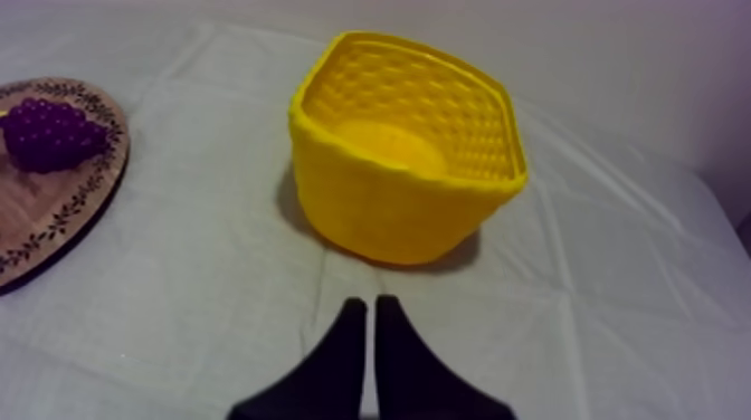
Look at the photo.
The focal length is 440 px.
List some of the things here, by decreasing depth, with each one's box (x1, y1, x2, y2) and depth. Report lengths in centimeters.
1. yellow plastic basket: [289, 32, 527, 265]; 45.9 cm
2. purple grape bunch: [0, 98, 107, 173]; 28.1 cm
3. brown decorated plate: [0, 78, 130, 293]; 26.7 cm

